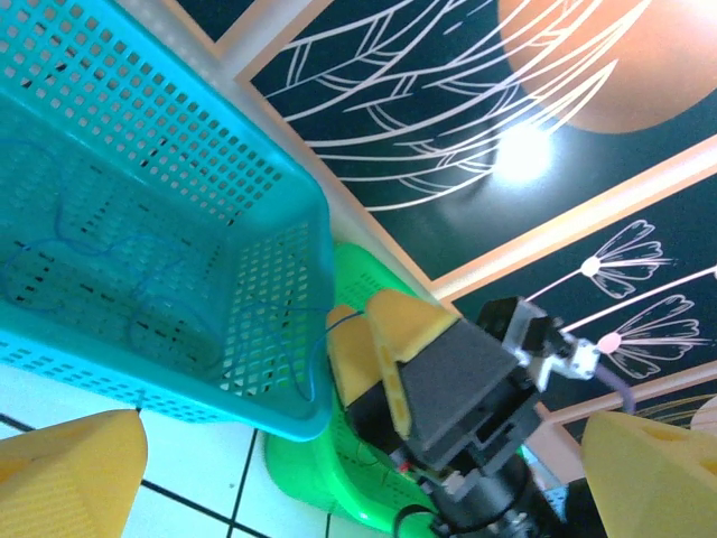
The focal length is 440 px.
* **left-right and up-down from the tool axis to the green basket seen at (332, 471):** 18mm left and 173mm down
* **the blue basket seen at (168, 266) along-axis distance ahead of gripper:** 270mm
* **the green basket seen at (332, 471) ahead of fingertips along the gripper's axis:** 131mm
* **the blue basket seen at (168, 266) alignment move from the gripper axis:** 164mm left and 91mm down
